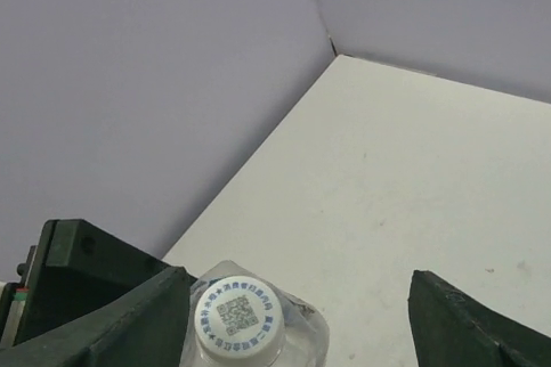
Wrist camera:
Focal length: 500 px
Operator: Assuming the gripper does not move, does the bottle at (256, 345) need to slide leftward to line up with it?
Options: No | Yes
Robot: No
Operator: In which horizontal direction in the image should the gripper be moved to increase its clearance from the white cap at (238, 320)?
Options: right | left
Robot: right
